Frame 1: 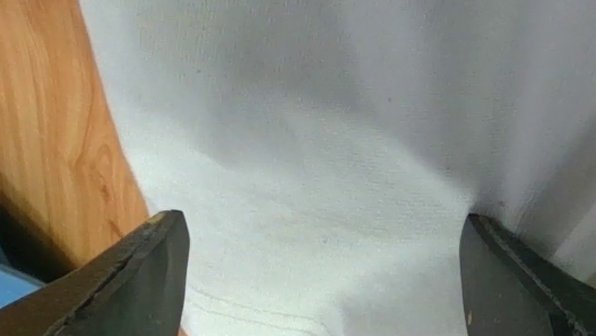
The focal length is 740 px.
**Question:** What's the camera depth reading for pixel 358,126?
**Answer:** About 14.4 centimetres

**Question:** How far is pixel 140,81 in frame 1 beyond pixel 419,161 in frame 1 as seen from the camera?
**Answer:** About 2.5 centimetres

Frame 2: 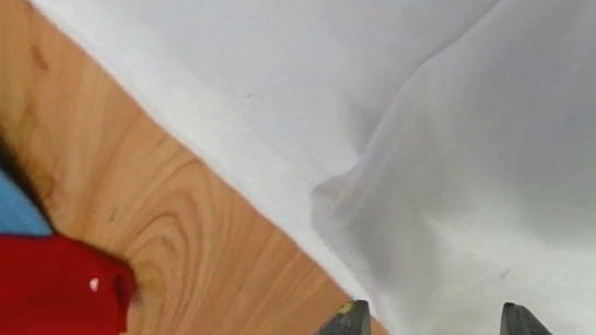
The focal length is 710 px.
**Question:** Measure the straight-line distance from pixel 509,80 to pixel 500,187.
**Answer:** About 2.8 centimetres

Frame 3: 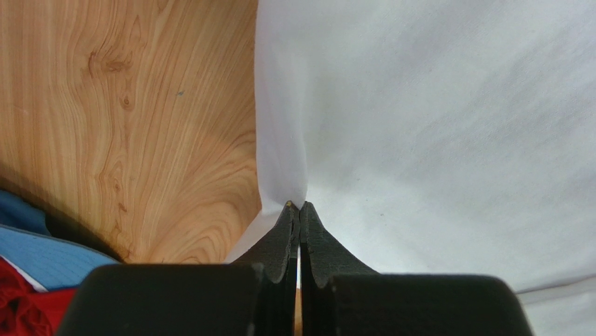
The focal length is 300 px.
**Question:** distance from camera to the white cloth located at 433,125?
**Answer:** About 13.3 centimetres

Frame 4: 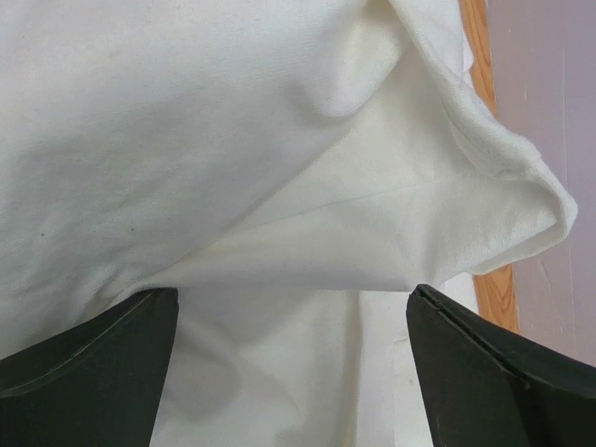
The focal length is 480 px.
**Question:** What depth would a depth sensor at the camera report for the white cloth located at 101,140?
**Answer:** About 11.2 centimetres

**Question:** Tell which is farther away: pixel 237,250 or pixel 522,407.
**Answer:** Pixel 237,250

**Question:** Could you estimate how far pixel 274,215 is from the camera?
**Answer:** About 14.8 centimetres

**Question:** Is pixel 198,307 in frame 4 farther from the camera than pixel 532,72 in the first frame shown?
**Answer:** Yes

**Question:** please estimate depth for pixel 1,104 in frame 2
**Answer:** About 29.1 centimetres

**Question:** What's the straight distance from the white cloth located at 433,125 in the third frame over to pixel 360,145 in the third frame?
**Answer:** About 3.3 centimetres

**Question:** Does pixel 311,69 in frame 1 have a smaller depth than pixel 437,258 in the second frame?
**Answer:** Yes

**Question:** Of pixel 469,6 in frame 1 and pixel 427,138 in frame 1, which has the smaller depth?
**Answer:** Pixel 469,6 in frame 1

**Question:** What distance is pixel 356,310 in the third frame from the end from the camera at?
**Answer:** About 13.4 centimetres

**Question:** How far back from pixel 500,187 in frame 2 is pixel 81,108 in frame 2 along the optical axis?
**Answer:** About 9.9 centimetres

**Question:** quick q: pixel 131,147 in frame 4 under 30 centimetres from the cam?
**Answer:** Yes

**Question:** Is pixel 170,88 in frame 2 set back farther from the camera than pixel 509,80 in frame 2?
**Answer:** Yes

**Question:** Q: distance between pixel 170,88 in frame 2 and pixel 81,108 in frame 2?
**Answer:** About 5.0 centimetres

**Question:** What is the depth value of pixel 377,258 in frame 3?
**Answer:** About 19.8 centimetres

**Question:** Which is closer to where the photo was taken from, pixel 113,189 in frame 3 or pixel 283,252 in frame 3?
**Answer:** Pixel 283,252 in frame 3

